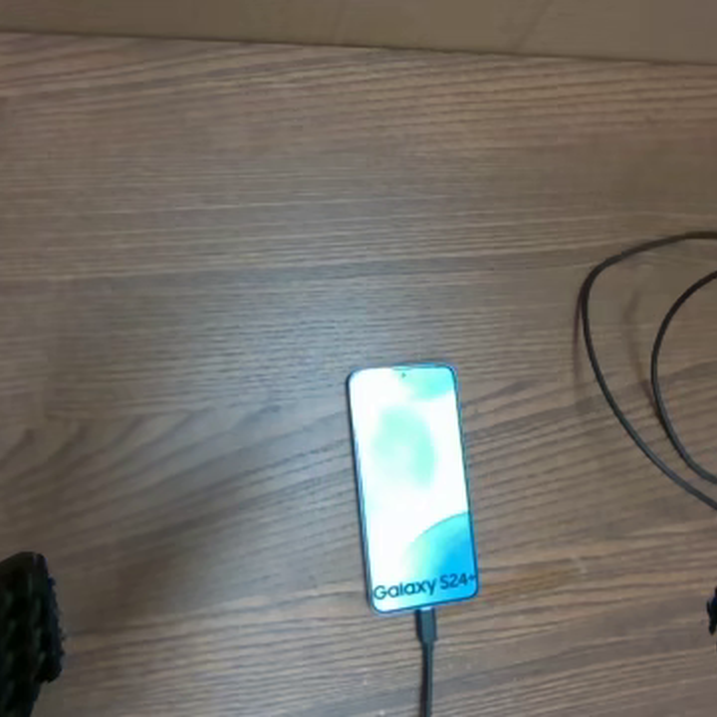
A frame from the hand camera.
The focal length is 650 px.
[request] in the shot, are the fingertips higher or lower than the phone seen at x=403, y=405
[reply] In the shot, the fingertips appear lower than the phone seen at x=403, y=405.
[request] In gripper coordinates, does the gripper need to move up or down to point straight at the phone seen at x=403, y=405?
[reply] Move the gripper down.
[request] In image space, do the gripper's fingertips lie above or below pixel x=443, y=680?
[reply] The gripper's fingertips appear above pixel x=443, y=680 in the photo.
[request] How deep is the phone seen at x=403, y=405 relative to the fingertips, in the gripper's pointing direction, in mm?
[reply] 307 millimeters along the approach axis.
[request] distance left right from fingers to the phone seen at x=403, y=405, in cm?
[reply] Just about 2.4 centimeters right.
